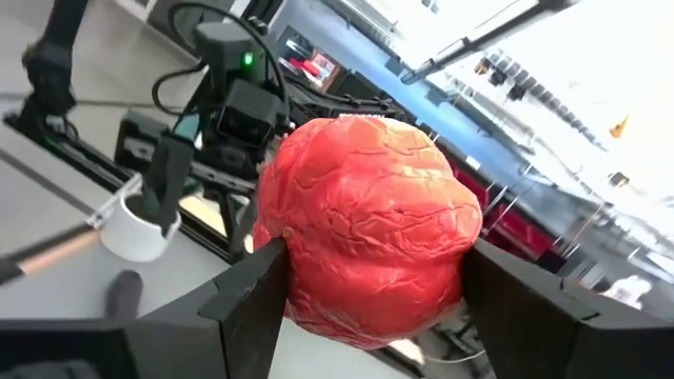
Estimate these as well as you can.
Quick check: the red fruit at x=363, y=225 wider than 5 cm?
Yes
